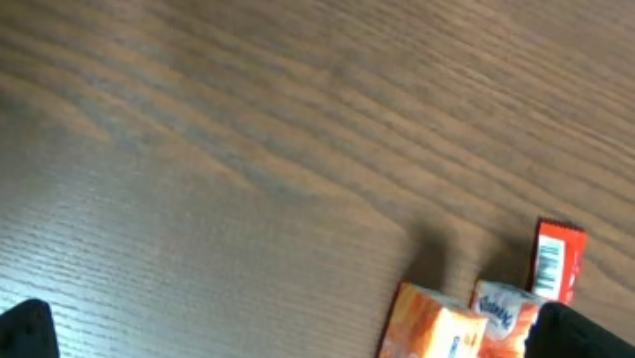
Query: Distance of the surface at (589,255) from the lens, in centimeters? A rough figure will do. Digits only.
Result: 35
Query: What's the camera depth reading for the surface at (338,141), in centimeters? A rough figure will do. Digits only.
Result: 30
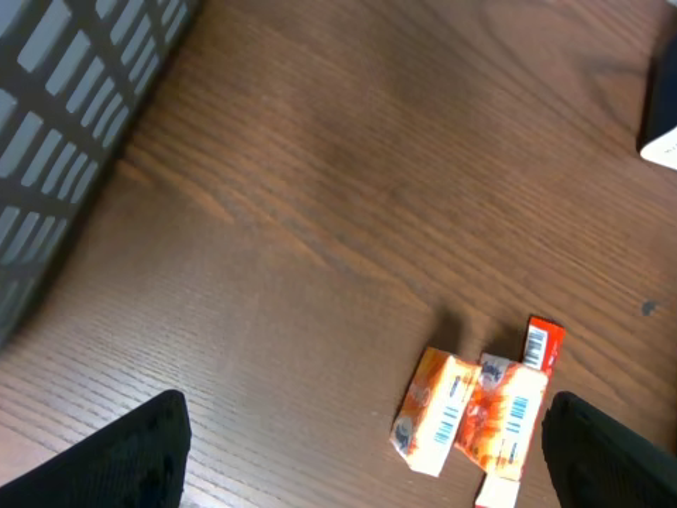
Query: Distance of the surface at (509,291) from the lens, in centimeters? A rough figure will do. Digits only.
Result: 35
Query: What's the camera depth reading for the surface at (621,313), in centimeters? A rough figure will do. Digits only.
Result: 37
